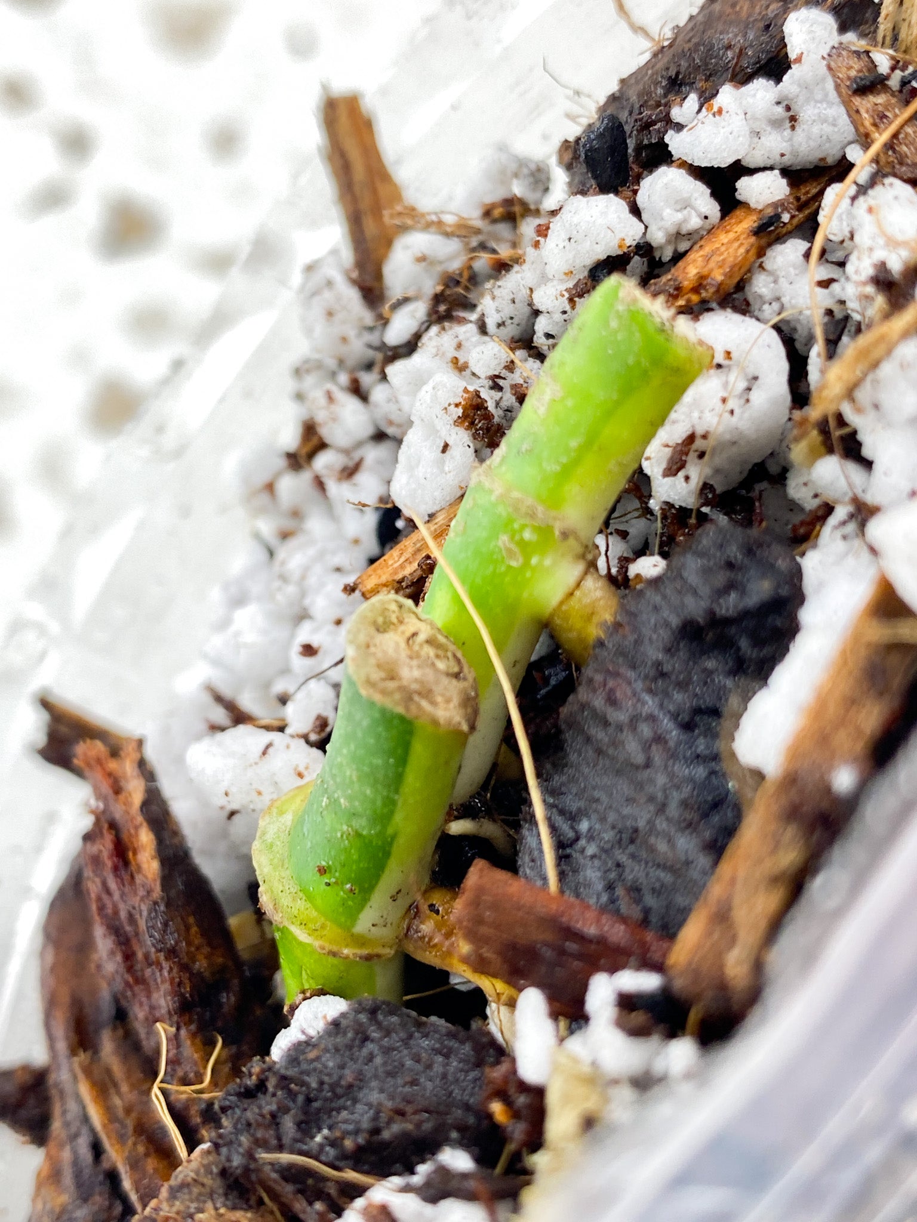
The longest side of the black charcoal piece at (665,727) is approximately 2.4 cm.
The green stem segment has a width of 1.0 cm.
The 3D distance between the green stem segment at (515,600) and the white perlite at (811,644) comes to 1.9 cm.
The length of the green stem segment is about 4.8 cm.
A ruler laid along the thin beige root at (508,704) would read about 2.6 cm.
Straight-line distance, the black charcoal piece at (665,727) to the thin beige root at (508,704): 1.0 cm.
